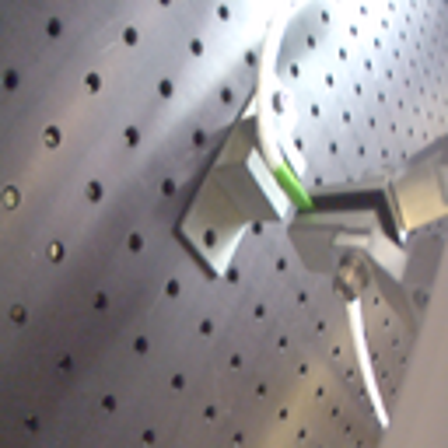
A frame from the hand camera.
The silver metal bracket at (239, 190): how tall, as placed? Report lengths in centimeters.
I'd say 2.9 cm.
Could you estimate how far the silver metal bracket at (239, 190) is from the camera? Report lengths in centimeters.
Its depth is about 17.3 cm.
